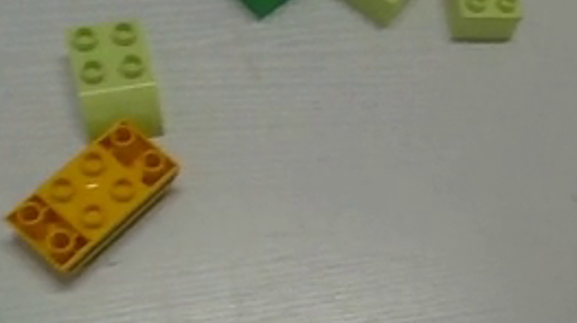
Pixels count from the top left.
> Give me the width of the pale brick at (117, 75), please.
Width-wise, the pale brick at (117, 75) comes in at 3.4 cm.
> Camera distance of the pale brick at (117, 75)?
Along the camera's viewing axis, the pale brick at (117, 75) is 36.0 cm out.
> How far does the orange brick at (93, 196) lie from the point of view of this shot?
Judging by eye, the orange brick at (93, 196) is 34.0 cm from the camera.
